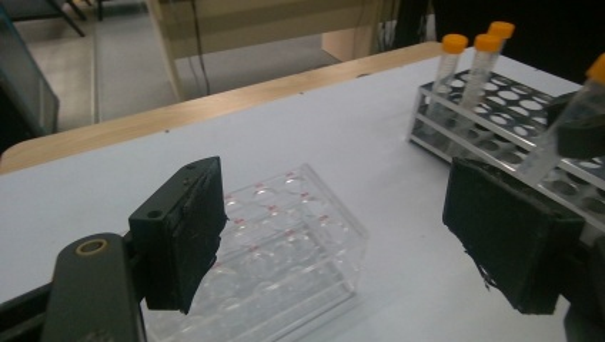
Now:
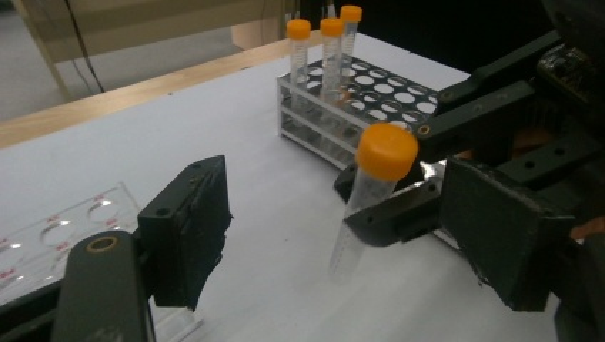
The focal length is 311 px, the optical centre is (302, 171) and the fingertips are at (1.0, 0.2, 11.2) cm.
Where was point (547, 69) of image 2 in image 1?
out of view
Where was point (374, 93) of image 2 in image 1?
[520, 108]
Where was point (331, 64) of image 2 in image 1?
[478, 78]
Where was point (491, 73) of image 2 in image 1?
out of view
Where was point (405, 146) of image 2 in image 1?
out of view
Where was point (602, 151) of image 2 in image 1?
out of view
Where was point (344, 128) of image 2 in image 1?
[482, 139]
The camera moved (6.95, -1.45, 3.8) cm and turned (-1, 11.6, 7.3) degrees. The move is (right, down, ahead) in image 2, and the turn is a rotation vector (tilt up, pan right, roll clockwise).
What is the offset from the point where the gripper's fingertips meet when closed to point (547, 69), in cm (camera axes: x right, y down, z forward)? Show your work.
Same point in image 1: out of view, so can't triangulate
Depth by eye ≈ 12.4 cm
Right of the camera = (x − centre x) × depth / focal length = (547 − 302) × 12.4 / 311 = 9.8 cm
Down from the camera = (y − centre y) × depth / focal length = (69 − 171) × 12.4 / 311 = -4.1 cm
From the fingertips = (right, down, depth) − fingertips = (9.8, -4.1, 12.4) − (1.0, 0.2, 11.2) = (8.8, -4.3, 1.2) cm
Between the fingers? no
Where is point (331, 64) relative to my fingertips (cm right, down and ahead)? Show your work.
Same point in image 1: (478, 78)
Lens distortion: small
Without the rotation = (478, 78) rotated by (1, -11.6, -7.3) degrees = (391, 64)
Disparity in x = 391 − 331 = 60 px
Pixels from centre = 391 − 302 = 89 px
Depth = (focal length × move right − pixels from centre × move ahead) / disparity = (311 × 6.95 − 89 × 3.8) / 60 = (2161.45 − 338.2) / 60 = 1823.25 / 60 = 30.4 cm
Right of the camera = (x − centre x) × depth / focal length = (331 − 302) × 30.4 / 311 = 2.8 cm
Down from the camera = (y − centre y) × depth / focal length = (64 − 171) × 30.4 / 311 = -10.5 cm
From the fingertips = (right, down, depth) − fingertips = (2.8, -10.5, 30.4) − (1.0, 0.2, 11.2) = (1.8, -10.7, 19.2) cm
Between the fingers? no
